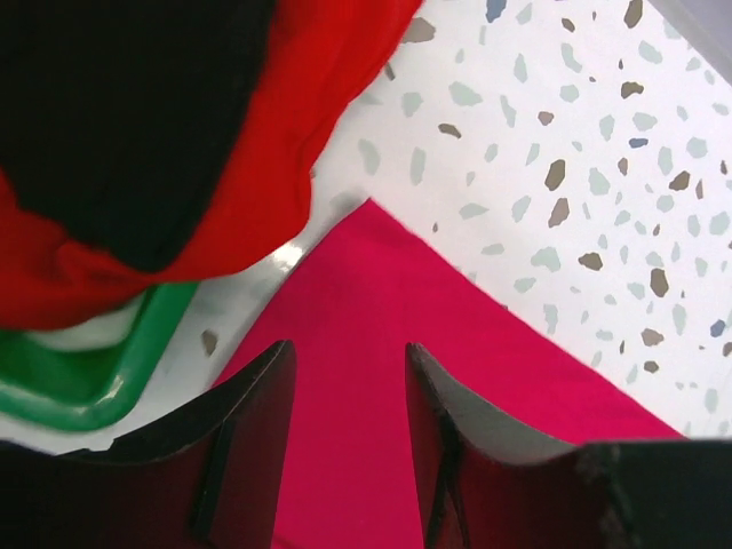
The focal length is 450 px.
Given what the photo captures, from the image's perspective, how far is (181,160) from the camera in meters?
0.14

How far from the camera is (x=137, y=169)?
0.14 meters

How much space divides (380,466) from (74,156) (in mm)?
199

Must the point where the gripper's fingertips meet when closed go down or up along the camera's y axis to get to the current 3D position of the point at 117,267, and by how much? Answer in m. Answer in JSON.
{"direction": "up", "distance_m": 0.028}

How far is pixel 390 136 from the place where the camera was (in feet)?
0.76

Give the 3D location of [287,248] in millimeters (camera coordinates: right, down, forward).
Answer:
(-42, -15, 220)

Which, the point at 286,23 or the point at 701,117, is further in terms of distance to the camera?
the point at 701,117

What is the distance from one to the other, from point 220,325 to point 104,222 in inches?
3.35

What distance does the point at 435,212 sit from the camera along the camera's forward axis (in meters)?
0.24

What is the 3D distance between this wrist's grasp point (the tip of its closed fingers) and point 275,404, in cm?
4.0

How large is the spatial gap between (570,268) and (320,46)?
20.0 cm

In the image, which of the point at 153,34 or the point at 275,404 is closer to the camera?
the point at 275,404

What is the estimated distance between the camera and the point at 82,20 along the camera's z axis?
0.439 feet

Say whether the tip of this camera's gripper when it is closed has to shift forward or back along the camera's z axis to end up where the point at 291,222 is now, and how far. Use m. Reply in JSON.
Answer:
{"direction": "forward", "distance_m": 0.024}

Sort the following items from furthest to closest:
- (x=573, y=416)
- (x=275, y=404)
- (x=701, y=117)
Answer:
(x=701, y=117)
(x=573, y=416)
(x=275, y=404)

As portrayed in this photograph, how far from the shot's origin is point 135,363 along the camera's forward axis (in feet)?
0.48

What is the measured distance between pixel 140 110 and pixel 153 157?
16 millimetres

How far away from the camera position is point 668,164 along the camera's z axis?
0.30 meters

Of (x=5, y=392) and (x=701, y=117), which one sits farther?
(x=701, y=117)

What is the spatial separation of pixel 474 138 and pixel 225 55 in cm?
15.1

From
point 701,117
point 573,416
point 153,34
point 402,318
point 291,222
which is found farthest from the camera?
point 701,117

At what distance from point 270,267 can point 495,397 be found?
0.15 meters

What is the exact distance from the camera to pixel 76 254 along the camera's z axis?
0.489 ft

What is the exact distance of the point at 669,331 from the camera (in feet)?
1.01

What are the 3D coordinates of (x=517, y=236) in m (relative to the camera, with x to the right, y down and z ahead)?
(0.085, -0.025, 0.262)

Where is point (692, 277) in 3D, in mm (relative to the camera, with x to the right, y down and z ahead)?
(225, -1, 311)

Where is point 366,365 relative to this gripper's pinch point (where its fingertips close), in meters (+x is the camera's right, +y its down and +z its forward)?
(0.005, 0.021, 0.086)
